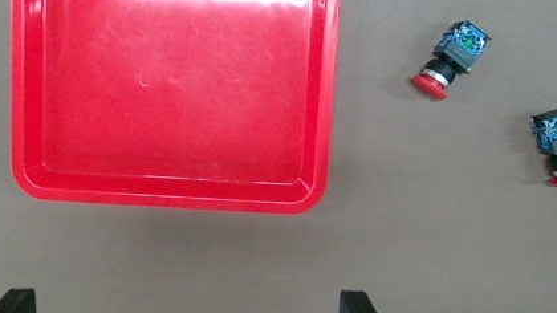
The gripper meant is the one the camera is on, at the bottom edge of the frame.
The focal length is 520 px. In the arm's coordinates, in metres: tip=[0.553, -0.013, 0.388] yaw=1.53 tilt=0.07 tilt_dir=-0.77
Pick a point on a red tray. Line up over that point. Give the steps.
Red tray: at (174, 72)
Going straight down, the gripper lands at: (229, 113)
Offset right in the picture ~ -0.058 m
Offset up in the picture ~ 0.046 m
Picture right, in the arm's axes = (cos(yaw), sin(yaw)) = (cos(1.53), sin(1.53)) = (0.041, 0.999)
Picture up, in the arm's axes = (-sin(yaw), cos(yaw)) = (-0.999, 0.041)
Move = offset right * picture right + offset up * picture up = -0.058 * (0.041, 0.999) + 0.046 * (-0.999, 0.041) = (-0.048, -0.056) m
Goal = tip + move = (0.553, -0.013) + (-0.048, -0.056) = (0.505, -0.069) m
Length of the move = sqrt((-0.048)**2 + (-0.056)**2) = 0.074 m
Lined up already (within 0.02 m)? 0.074 >= 0.02, so no
